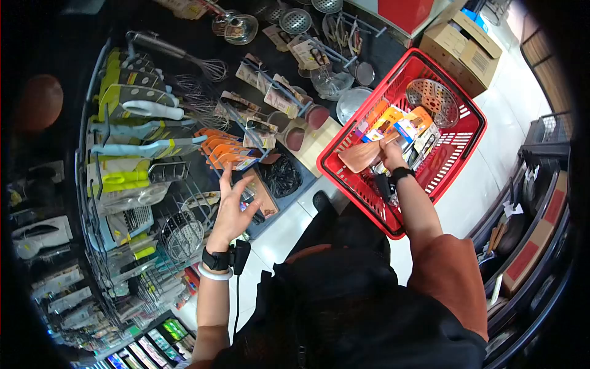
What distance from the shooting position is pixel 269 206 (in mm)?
1161

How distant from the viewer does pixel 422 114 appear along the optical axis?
51.5cm

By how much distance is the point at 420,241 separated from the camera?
0.262m

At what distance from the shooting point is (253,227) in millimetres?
1221

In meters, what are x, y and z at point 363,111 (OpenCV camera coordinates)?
(0.179, -0.179, 0.447)

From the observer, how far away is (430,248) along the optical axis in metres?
0.218

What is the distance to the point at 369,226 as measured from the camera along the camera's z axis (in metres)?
0.451

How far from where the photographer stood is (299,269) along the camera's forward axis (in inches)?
11.61

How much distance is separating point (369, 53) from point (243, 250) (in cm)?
74.1

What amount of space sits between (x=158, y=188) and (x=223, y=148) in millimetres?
223

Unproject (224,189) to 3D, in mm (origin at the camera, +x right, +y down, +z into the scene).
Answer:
(-136, 16, 349)

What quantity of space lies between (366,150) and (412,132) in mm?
170

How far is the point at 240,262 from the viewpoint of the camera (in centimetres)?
33.7

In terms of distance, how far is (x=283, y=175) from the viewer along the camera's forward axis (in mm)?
1052

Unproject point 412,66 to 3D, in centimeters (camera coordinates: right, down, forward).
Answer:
(35.5, -34.5, 41.2)

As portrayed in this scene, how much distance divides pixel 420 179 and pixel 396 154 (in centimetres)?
23.8

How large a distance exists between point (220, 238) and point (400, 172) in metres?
0.419
